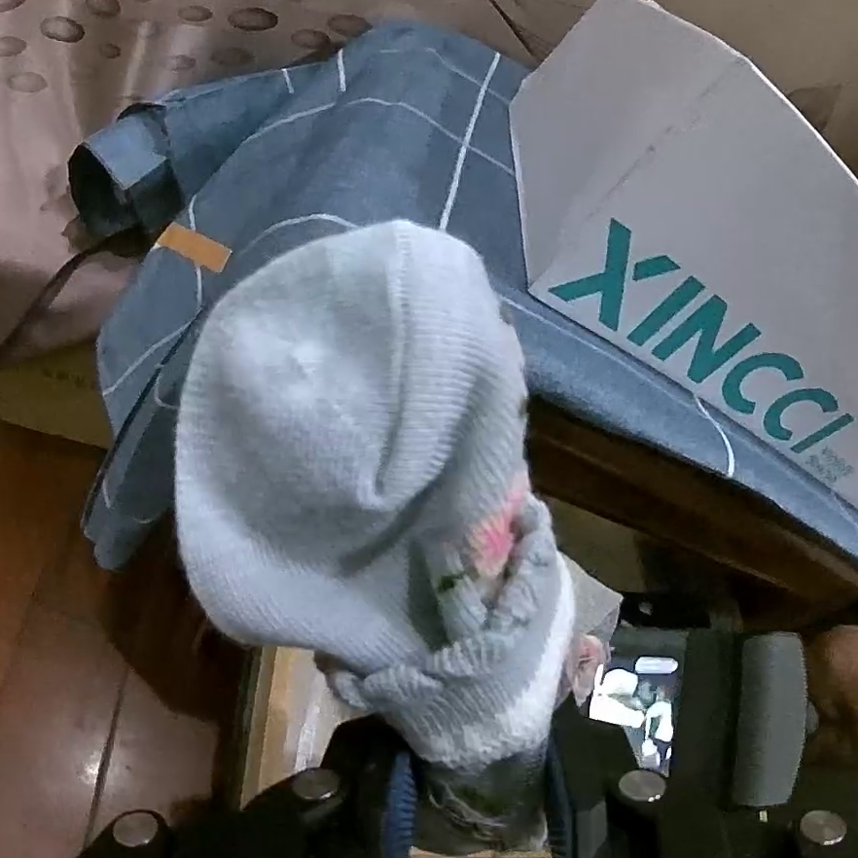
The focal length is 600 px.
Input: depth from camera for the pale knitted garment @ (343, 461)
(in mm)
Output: Close to 72 millimetres.
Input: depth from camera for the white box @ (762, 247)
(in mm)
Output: Close to 178 millimetres.
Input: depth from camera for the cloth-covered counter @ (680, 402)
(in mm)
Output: Close to 222 millimetres.
